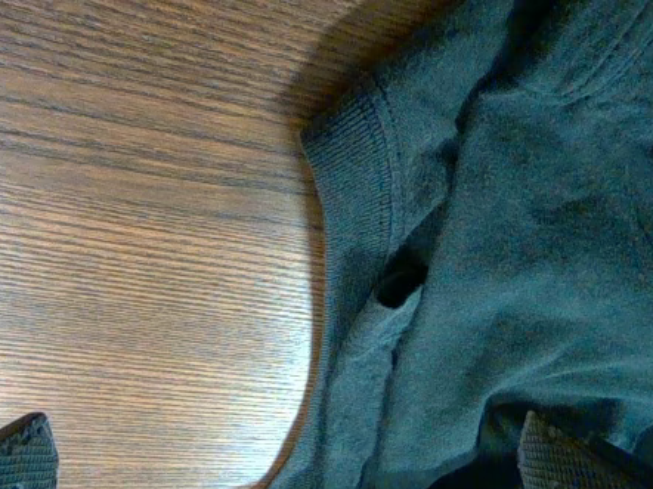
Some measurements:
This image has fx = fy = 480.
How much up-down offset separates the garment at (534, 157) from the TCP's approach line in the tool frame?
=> 1.5 inches up
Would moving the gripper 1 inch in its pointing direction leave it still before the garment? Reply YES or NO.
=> YES
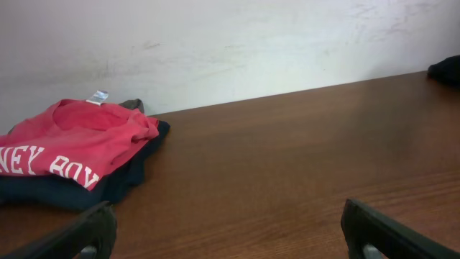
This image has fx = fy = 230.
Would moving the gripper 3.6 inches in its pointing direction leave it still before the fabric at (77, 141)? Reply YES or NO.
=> YES
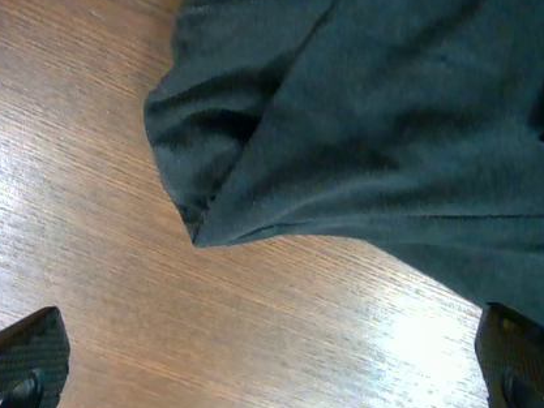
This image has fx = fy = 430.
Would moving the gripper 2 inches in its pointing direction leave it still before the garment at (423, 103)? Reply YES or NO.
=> YES
